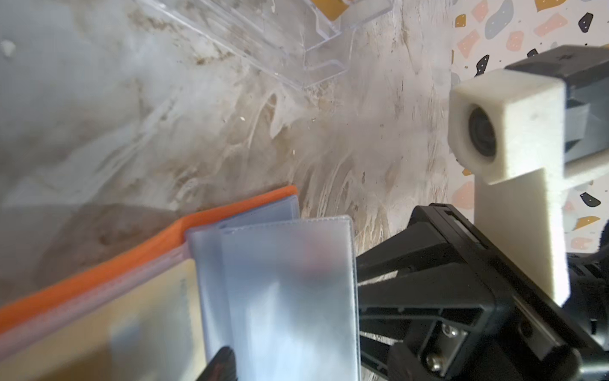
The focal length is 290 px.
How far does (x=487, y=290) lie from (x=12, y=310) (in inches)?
6.00

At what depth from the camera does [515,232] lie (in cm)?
12.2

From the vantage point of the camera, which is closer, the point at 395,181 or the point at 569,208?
the point at 395,181

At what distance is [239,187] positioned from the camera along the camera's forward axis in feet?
0.449

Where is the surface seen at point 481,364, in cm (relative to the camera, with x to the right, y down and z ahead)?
(7.8, 7.1, 12.2)

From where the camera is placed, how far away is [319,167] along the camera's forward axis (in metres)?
0.191

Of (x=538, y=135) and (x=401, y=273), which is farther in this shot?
(x=401, y=273)

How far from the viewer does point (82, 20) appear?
0.087 metres

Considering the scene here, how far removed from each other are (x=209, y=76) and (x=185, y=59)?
0.036ft

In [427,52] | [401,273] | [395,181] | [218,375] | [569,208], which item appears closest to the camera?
[218,375]

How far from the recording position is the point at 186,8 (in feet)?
0.368

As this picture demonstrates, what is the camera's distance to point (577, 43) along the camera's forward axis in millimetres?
486

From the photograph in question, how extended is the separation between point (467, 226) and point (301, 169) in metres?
0.098

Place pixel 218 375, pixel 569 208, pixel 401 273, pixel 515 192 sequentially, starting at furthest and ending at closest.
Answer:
pixel 569 208 > pixel 401 273 > pixel 515 192 > pixel 218 375

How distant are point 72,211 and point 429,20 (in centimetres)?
44.4

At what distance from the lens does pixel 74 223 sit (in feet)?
0.285

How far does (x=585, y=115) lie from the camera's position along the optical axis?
8.8 cm

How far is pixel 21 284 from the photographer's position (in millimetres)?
78

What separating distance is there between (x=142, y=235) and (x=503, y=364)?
0.147 m

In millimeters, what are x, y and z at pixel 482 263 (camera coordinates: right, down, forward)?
(80, 31, 126)

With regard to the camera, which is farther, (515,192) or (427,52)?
(427,52)

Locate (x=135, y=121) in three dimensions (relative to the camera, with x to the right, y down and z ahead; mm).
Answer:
(-57, -22, 99)

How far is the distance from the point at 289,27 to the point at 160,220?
4.56 inches
